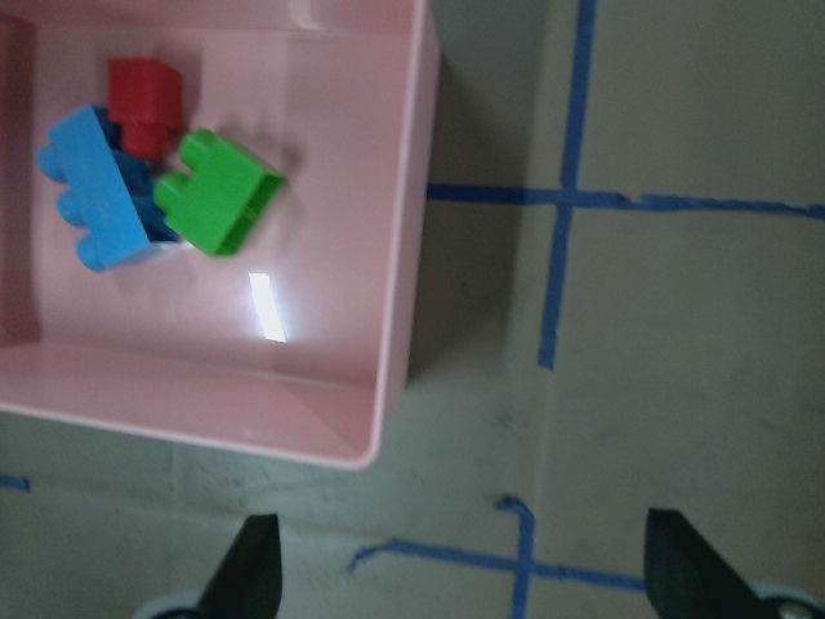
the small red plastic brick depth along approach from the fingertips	8.5 inches
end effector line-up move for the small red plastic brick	left: 6.9 inches, then up: 6.6 inches
